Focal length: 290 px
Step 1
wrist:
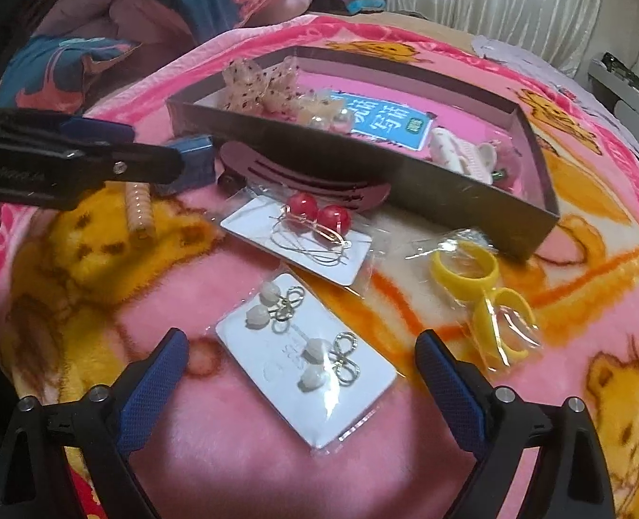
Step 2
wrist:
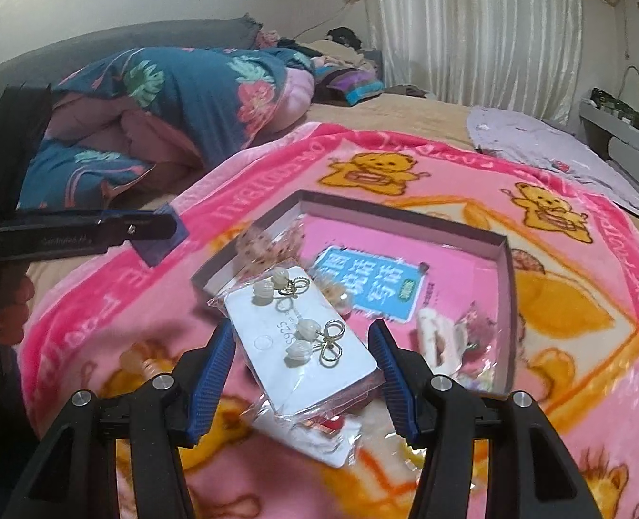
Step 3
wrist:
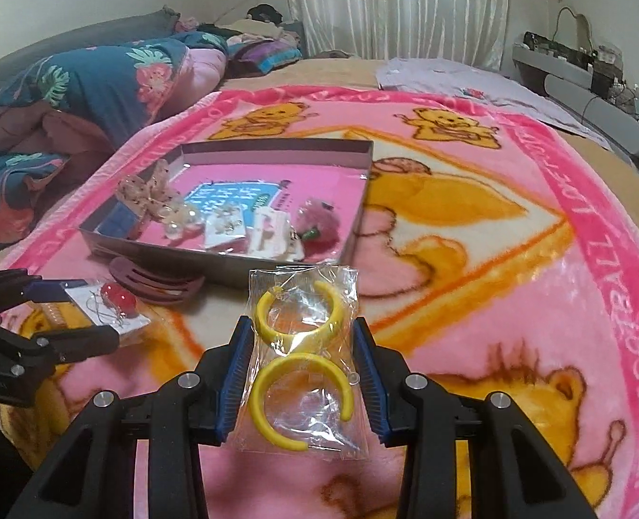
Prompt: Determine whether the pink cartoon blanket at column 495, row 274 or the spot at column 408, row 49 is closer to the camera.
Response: pink cartoon blanket at column 495, row 274

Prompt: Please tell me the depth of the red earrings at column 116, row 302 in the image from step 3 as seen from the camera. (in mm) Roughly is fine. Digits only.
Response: 165

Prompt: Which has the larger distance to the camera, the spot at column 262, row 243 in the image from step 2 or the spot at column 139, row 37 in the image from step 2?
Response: spot at column 139, row 37 in the image from step 2

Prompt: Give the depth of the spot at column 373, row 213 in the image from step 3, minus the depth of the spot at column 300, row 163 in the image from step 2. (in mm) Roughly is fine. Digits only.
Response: -308

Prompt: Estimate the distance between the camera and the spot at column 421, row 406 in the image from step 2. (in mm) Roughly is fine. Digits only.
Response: 68

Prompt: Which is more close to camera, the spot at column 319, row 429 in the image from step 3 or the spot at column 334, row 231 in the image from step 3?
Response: spot at column 319, row 429 in the image from step 3

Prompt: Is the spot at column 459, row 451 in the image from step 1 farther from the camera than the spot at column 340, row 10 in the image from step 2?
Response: no

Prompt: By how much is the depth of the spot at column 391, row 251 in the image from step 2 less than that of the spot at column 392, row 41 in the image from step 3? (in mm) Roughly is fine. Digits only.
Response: 1643

